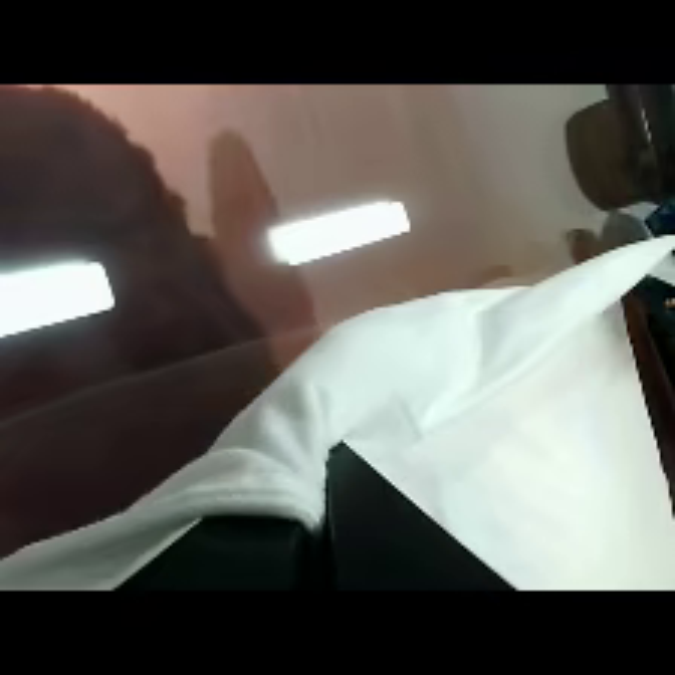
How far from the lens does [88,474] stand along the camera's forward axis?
26.2cm

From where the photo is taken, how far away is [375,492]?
13.8 cm

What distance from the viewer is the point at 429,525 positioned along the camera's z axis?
0.415ft

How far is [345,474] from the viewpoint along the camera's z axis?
0.15 metres

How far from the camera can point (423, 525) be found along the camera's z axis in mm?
126
